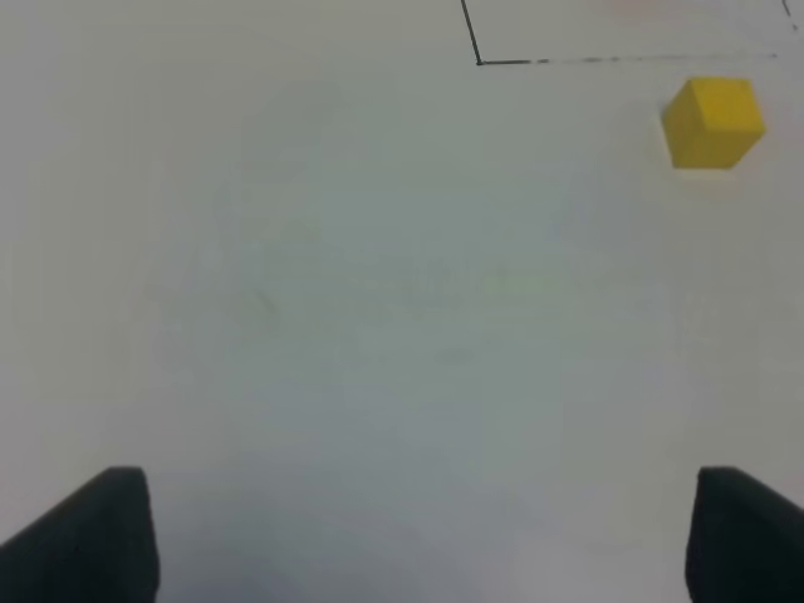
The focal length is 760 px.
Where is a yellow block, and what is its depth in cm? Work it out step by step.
Location: (712, 122)
Edges: (662, 123), (763, 123)
Size in the image = 763 - 662 = 101 px
Real size ~ 6.0 cm
Distance = focal length * real size / size in the image = 760 * 6.0 / 101 = 45.1 cm
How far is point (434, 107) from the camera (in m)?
0.471
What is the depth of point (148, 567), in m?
0.119
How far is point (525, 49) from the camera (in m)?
0.504
